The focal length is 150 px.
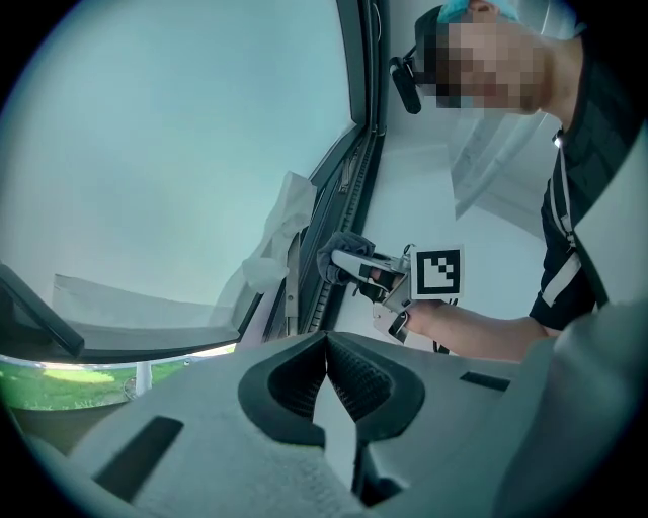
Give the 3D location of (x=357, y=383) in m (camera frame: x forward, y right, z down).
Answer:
(0.071, 0.019, 0.072)

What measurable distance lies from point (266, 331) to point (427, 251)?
379mm

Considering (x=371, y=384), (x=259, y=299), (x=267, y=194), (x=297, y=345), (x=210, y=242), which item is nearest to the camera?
(x=371, y=384)

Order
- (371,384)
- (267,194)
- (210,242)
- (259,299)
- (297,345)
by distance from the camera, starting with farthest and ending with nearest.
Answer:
(259,299) > (267,194) > (210,242) > (297,345) > (371,384)

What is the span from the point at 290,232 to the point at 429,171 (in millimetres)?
502

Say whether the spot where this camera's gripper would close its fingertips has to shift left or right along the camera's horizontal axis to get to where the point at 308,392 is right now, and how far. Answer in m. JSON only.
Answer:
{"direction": "left", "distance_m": 0.018}

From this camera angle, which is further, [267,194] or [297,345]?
[267,194]

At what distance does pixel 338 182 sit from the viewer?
1.363 feet

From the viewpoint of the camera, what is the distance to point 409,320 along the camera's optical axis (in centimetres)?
20.9

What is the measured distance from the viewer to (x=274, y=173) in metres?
0.282

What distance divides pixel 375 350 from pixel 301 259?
0.311 meters

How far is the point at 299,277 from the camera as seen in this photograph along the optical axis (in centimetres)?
34.5

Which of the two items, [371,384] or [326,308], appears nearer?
[371,384]

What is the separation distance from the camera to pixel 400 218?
0.389m

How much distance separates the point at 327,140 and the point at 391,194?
0.830 feet

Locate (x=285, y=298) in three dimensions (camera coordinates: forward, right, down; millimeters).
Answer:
(357, -94, 103)

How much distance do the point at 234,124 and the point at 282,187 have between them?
0.159m

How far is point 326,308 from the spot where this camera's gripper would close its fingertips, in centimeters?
20.9

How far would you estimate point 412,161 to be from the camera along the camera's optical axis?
443mm

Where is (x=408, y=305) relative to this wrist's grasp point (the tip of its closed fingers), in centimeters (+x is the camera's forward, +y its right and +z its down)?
(7.4, 10.6, 1.2)

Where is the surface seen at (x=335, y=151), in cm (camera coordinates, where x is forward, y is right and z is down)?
(41.7, 3.7, -32.6)

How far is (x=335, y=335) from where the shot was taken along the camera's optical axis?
9.6 centimetres

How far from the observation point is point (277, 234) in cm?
29.9

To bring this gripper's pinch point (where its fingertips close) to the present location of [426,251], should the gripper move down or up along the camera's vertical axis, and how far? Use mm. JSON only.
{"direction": "up", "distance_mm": 59}

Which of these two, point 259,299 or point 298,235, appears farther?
point 298,235

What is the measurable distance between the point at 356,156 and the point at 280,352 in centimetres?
53.3

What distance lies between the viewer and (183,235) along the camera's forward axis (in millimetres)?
170
